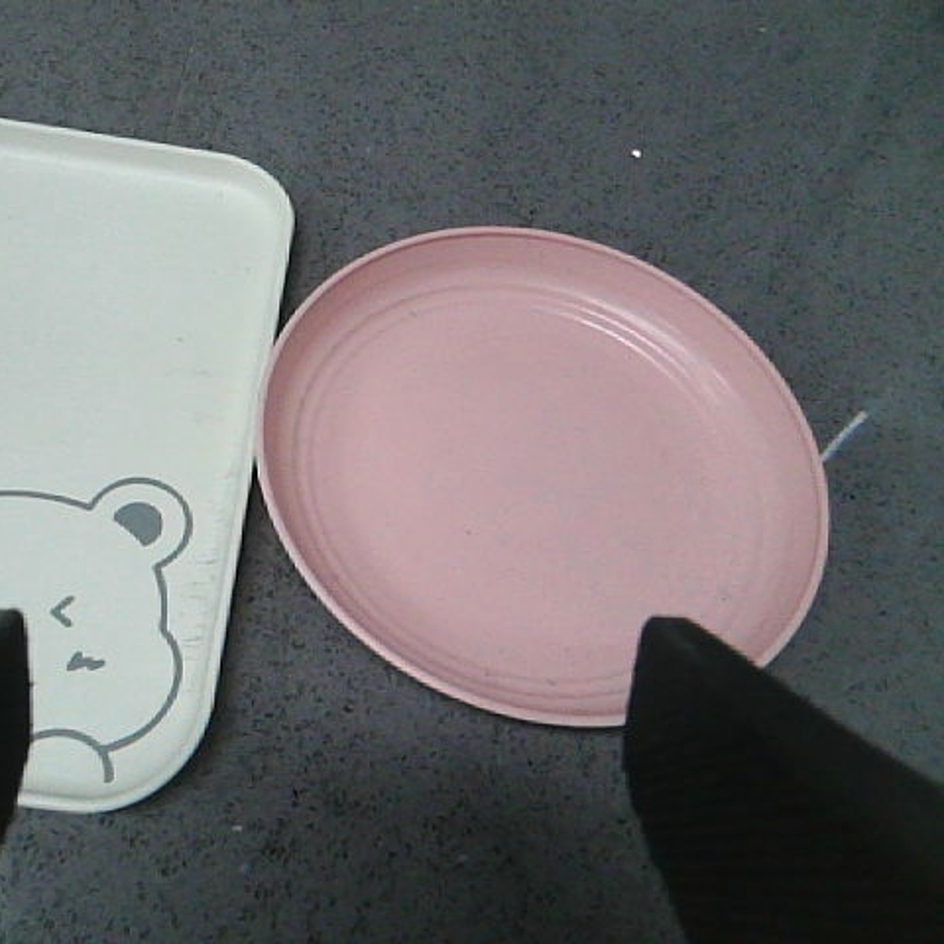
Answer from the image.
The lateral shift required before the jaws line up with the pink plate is 7 cm to the right.
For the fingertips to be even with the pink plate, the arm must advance 23 cm.
